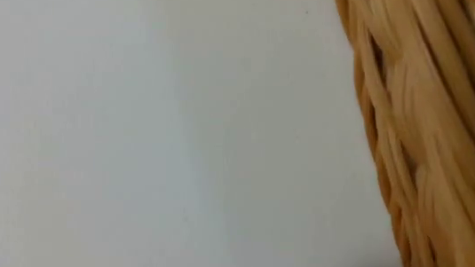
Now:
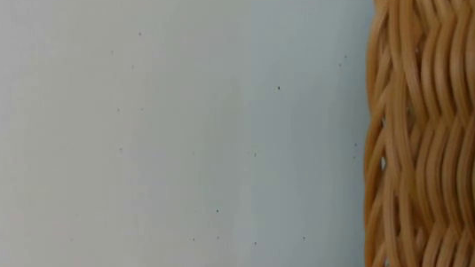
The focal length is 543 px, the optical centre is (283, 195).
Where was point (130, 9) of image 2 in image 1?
out of view
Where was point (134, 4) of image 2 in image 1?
out of view
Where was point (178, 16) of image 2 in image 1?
out of view
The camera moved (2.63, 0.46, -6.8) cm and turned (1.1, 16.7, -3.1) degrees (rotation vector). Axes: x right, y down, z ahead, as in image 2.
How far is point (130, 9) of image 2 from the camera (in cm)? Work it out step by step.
In image 1: out of view, so can't triangulate
Estimated depth ≈ 21.2 cm
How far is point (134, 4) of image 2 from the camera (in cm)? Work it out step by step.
In image 1: out of view, so can't triangulate
Estimated depth ≈ 21.3 cm
